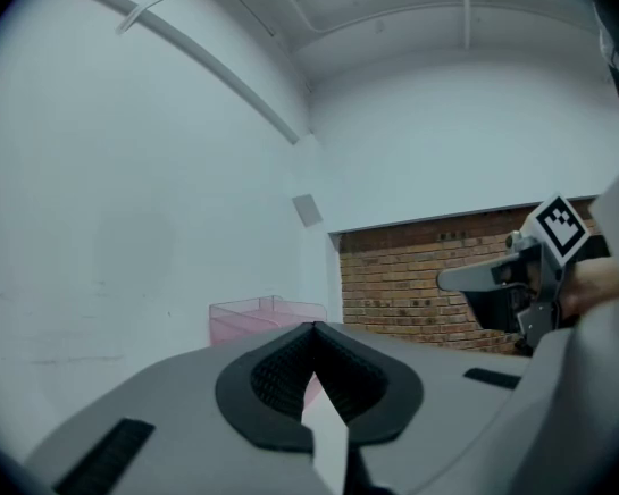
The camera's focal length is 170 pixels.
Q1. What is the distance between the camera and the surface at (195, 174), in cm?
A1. 54.2 centimeters

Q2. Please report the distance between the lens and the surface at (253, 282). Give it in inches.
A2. 29.3 inches

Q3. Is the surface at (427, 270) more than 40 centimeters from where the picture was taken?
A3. Yes

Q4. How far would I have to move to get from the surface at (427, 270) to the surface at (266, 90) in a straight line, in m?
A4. 1.522 meters

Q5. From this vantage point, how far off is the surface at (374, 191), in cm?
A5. 101.5 centimeters

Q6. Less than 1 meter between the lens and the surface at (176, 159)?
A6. Yes

